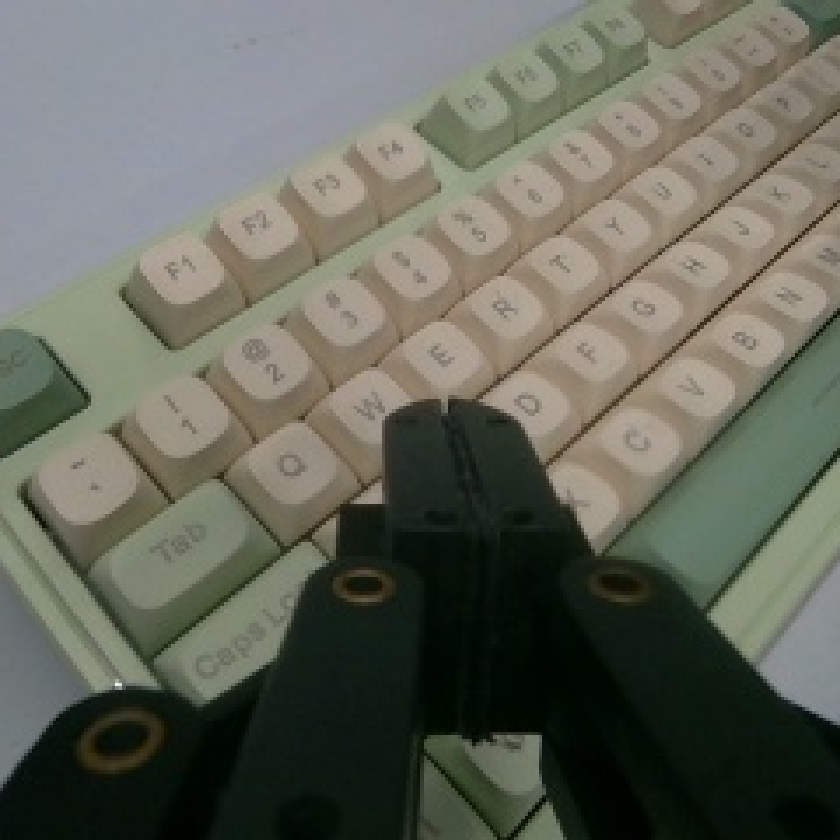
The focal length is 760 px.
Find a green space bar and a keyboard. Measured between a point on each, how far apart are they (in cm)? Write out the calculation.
Green space bar: at (712, 516), depth ~ 13.5 cm
Keyboard: at (645, 243), depth ~ 17.0 cm
Difference in the image plane ~ 5.7 cm
Depth difference = 17.0 - 13.5 = 3.5 cm
Distance = sqrt(difference in the image plane**2 + depth difference**2) = sqrt(5.7**2 + 3.5**2) = 6.7 cm
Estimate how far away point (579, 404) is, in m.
0.147
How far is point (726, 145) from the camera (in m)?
0.191
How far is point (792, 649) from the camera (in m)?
0.151
